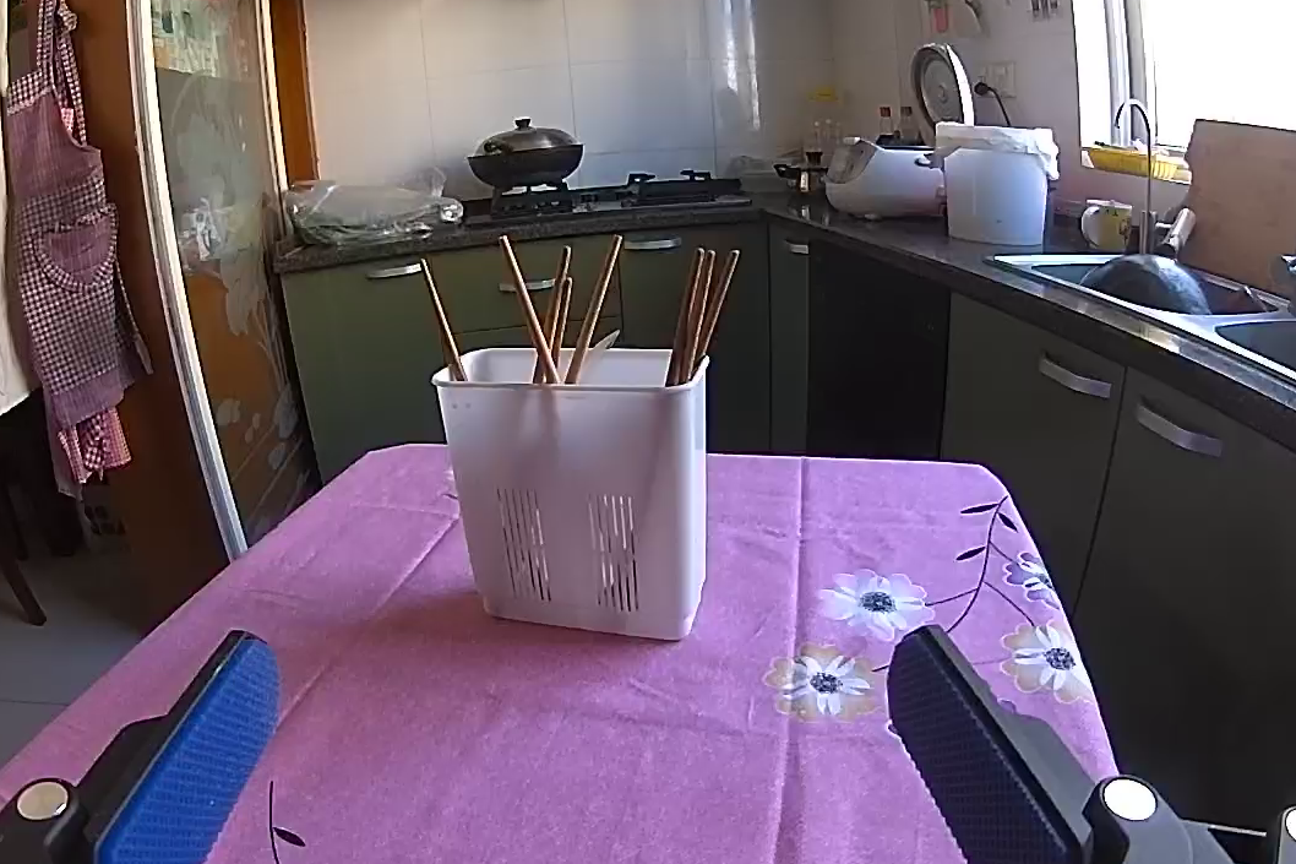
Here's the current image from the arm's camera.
Which is further into the scene, the rice cooker at (883, 177) or the apron at (80, 337)? the rice cooker
would the white bucket at (583, 496) be more than 0.21 m across
True or false? false
What's the as-the-crow-flies distance from the rice cooker at (883, 177) to the apron at (80, 337)? No need to be exact. 1.7 m
